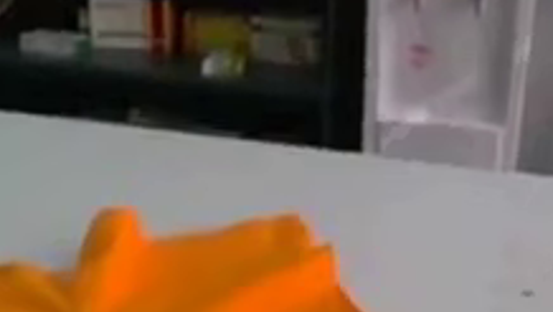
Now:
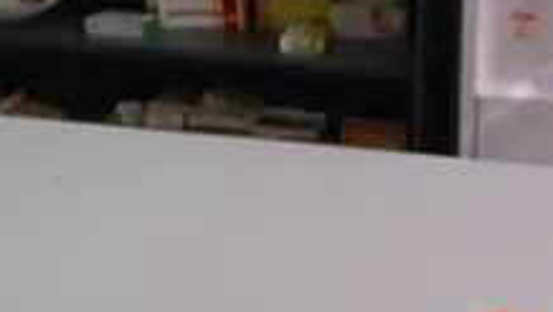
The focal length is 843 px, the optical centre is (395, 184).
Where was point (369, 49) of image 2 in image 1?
[284, 74]
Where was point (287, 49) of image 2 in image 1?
[209, 71]
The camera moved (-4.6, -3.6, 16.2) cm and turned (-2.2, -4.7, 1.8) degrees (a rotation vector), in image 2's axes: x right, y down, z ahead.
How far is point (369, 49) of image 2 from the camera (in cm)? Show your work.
In image 1: (284, 74)
Lens distortion: small
Without the rotation = (284, 74) rotated by (2.2, 4.7, -1.8) degrees = (349, 44)
Disparity in x = 349 - 369 = -20 px
Pixels from centre = 349 - 395 = -46 px
Depth = (focal length * move right - pixels from centre * move ahead) / disparity = (843 * (-4.6) - (-46) * 16.2) / (-20) = (-3877.8 - (-745.2)) / (-20) = -3132.6 / (-20) = 156.6 cm
